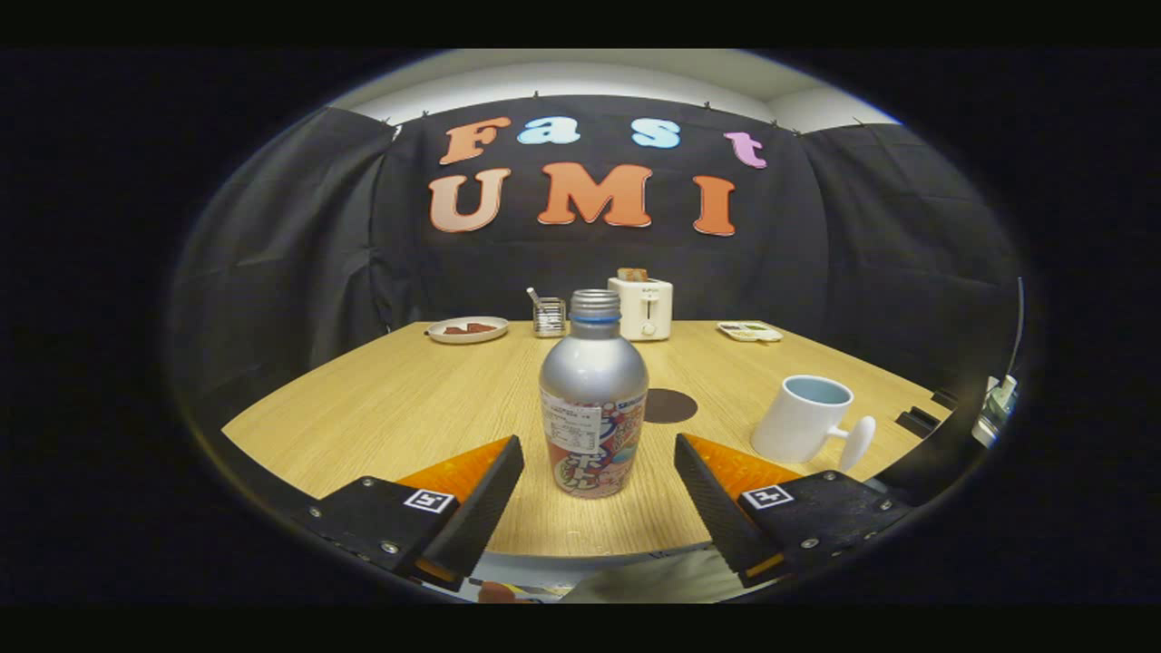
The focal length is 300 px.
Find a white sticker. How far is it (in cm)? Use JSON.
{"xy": [570, 420], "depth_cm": 15.7}
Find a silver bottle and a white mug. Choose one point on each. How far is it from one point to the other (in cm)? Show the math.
Silver bottle: pixel (594, 375), depth ≈ 15.0 cm
White mug: pixel (792, 418), depth ≈ 19.1 cm
Difference across the image ≈ 17.1 cm
Depth difference = 19.1 - 15.0 = 4.1 cm
Straight-line distance = √(difference across the image² + depth difference²) = √(17.1² + 4.1²) = 17.6 cm
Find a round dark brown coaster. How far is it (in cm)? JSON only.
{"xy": [671, 406], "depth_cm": 33.1}
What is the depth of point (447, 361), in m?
0.50
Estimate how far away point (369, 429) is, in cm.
25.9
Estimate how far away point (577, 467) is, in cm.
17.2
